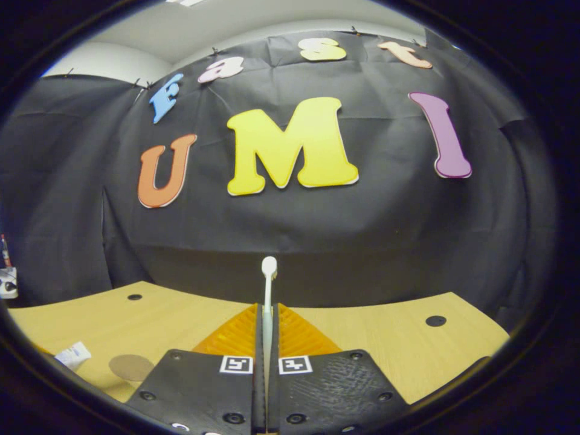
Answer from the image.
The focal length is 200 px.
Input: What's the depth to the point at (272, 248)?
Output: 47.7 cm
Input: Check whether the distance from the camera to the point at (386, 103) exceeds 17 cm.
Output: yes
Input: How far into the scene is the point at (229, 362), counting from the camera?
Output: 5.7 cm
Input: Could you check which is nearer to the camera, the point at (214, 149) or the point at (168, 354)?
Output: the point at (168, 354)
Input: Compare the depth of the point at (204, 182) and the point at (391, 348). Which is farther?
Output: the point at (204, 182)
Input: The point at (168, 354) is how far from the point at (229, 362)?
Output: 2.9 cm
